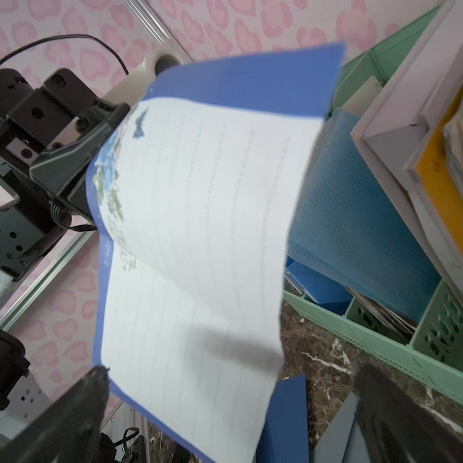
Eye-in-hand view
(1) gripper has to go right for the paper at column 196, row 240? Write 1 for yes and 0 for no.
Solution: 0
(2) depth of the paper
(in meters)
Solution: The camera is separated from the paper by 0.076 metres.
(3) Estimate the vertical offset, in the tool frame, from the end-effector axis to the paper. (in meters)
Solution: Aligning the fingers with the paper, as seen in the wrist camera, takes a vertical move of 0.052 metres up.
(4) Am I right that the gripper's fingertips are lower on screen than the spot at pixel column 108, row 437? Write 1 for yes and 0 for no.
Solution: 0.
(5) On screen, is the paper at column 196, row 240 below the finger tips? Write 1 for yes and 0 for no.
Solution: 0.
